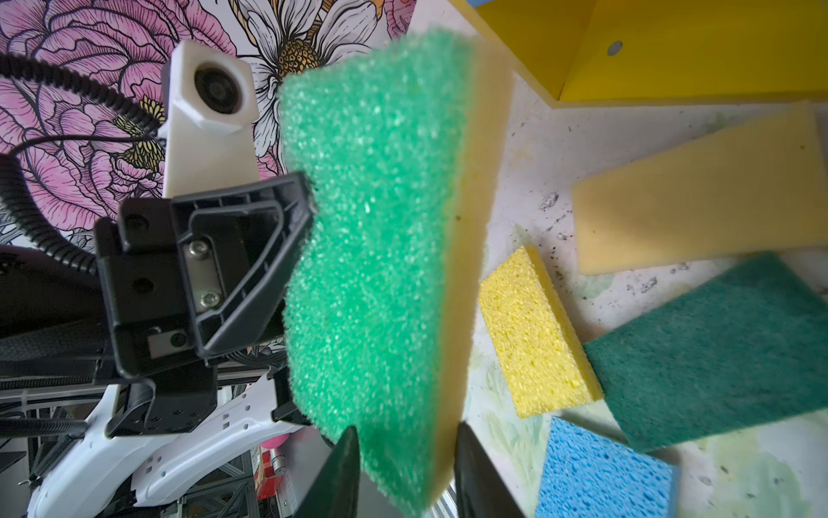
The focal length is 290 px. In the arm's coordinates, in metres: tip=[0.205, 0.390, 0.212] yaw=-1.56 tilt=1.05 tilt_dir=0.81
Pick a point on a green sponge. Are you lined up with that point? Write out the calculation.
Green sponge: pixel (717, 364)
Where the gripper would land if it went straight down: (597, 382)
Offset right in the picture: about 0.059 m
Offset up in the picture: about 0.014 m
Picture right, in the arm's axes = (cos(yaw), sin(yaw)) = (cos(-1.56), sin(-1.56)) = (0.011, -1.000)
Picture up, in the arm's axes = (-sin(yaw), cos(yaw)) = (1.000, 0.011)
Move = offset right * picture right + offset up * picture up = 0.059 * (0.011, -1.000) + 0.014 * (1.000, 0.011) = (0.015, -0.059) m
Goal = tip + move = (0.205, 0.390) + (0.015, -0.059) = (0.220, 0.331) m
Length of the move = sqrt(0.015^2 + (-0.059)^2) = 0.061 m
Lined up (within 0.02 m)? 0.061 >= 0.02, so no
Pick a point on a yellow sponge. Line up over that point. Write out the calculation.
Yellow sponge: pixel (547, 369)
Where the gripper would land if it went straight down: (597, 382)
Offset right in the picture: about -0.033 m
Offset up in the picture: about 0.004 m
Picture right, in the arm's axes = (cos(yaw), sin(yaw)) = (cos(-1.56), sin(-1.56)) = (0.011, -1.000)
Picture up, in the arm's axes = (-sin(yaw), cos(yaw)) = (1.000, 0.011)
Move = offset right * picture right + offset up * picture up = -0.033 * (0.011, -1.000) + 0.004 * (1.000, 0.011) = (0.004, 0.033) m
Goal = tip + move = (0.205, 0.390) + (0.004, 0.033) = (0.209, 0.423) m
Length of the move = sqrt(0.004^2 + 0.033^2) = 0.033 m
Lined up before moving (within 0.02 m)? 0.033 >= 0.02, so no
